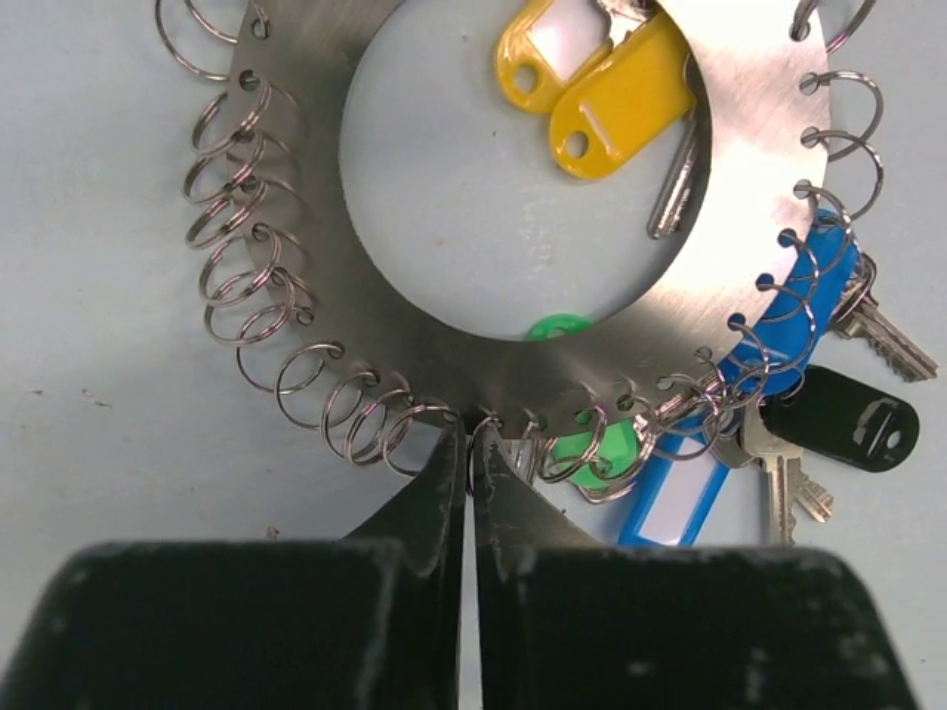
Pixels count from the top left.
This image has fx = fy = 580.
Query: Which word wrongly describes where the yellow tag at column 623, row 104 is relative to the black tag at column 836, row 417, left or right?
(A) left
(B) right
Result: B
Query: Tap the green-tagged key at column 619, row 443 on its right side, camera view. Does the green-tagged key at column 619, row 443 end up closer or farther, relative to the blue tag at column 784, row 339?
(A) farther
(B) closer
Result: A
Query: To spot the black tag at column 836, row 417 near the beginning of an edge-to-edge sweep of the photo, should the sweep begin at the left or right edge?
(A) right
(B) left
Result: A
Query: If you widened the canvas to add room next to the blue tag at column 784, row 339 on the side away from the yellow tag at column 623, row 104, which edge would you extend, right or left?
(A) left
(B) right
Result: B
